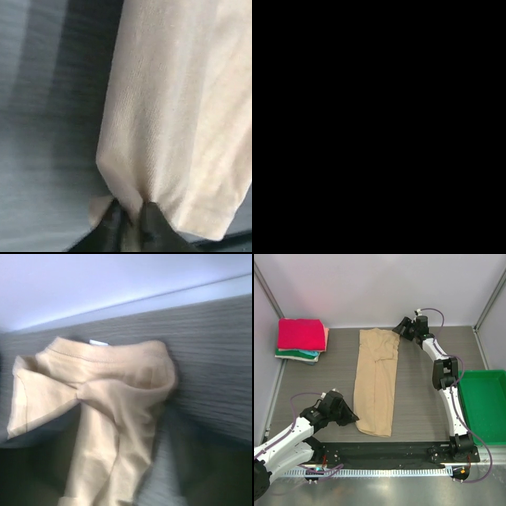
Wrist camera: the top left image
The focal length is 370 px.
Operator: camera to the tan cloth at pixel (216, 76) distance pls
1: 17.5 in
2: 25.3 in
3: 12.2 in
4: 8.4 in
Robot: 4
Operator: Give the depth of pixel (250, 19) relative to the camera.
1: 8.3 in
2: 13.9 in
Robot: 1
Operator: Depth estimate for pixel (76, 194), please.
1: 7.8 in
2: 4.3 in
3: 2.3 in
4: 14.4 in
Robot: 1
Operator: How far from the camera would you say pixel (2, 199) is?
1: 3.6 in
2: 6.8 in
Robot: 2
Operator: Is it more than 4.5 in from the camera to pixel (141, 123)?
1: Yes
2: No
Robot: 1
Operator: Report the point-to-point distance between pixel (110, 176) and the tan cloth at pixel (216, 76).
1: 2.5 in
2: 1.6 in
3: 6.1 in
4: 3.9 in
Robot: 4
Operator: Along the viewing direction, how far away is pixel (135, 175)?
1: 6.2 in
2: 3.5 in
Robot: 1
